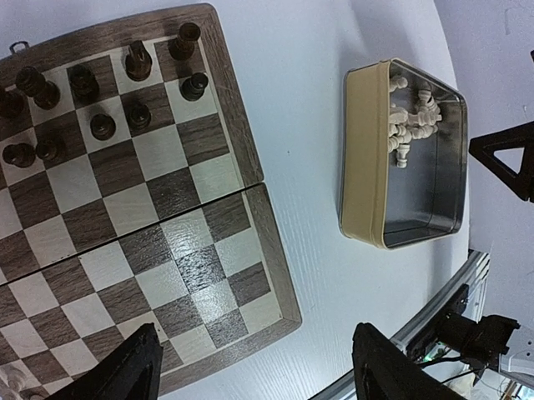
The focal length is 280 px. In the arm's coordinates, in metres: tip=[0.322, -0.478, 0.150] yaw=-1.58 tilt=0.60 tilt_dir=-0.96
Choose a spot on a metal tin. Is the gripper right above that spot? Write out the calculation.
Metal tin: pixel (395, 207)
Spot straight below the gripper: (181, 256)
Error right in the picture ≈ 0.257 m
Error up in the picture ≈ 0.012 m
Picture right, in the arm's axes = (cos(yaw), sin(yaw)) = (cos(-1.58), sin(-1.58)) = (-0.009, -1.000)
Picture up, in the arm's axes = (-sin(yaw), cos(yaw)) = (1.000, -0.009)
Move = error right × picture right + error up × picture up = 0.257 × (-0.009, -1.000) + 0.012 × (1.000, -0.009) = (0.010, -0.257) m
Target = tip + move = (0.322, -0.478) + (0.010, -0.257) = (0.332, -0.735) m
Length of the move = √(0.010² + (-0.257)²) = 0.257 m
Lined up (within 0.02 m)? 0.257 ≥ 0.02, so no
